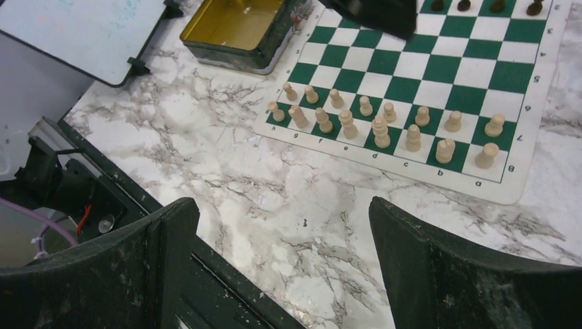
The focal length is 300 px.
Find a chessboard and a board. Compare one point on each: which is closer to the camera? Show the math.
Chessboard: pixel (421, 107), depth ≈ 33.6 cm
Board: pixel (91, 33), depth ≈ 53.7 cm
Comparison: 33.6 < 53.7
Closer to the camera: chessboard
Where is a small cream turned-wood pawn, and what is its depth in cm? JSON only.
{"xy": [326, 126], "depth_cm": 38.8}
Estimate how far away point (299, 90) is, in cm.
43.7
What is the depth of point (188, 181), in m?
0.444
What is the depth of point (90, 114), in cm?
59.8
